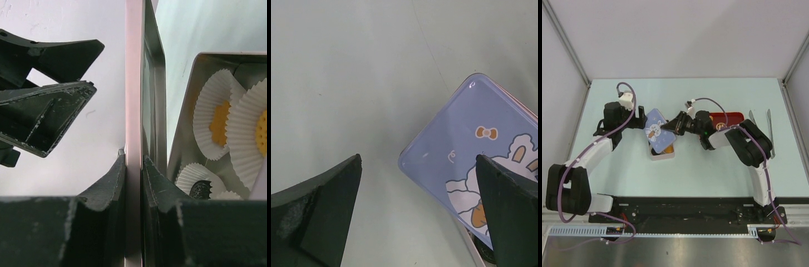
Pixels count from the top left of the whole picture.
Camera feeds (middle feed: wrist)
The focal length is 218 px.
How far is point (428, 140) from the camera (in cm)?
20.2
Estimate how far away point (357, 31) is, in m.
0.321
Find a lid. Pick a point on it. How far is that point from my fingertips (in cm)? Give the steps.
Where the fingertips would meet: pixel (417, 161), depth ≈ 14.9 cm
Lid: pixel (485, 111), depth ≈ 18.7 cm
Forward = object depth − fingertip depth = 18.7 − 14.9 = 3.8 cm
Right of the fingertips ≈ 5.8 cm
Down from the fingertips ≈ -3.8 cm
Distance = √(forward² + right² + down²) = √(3.8² + 5.8² + (-3.8)²) = 7.9 cm
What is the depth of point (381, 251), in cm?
25.6
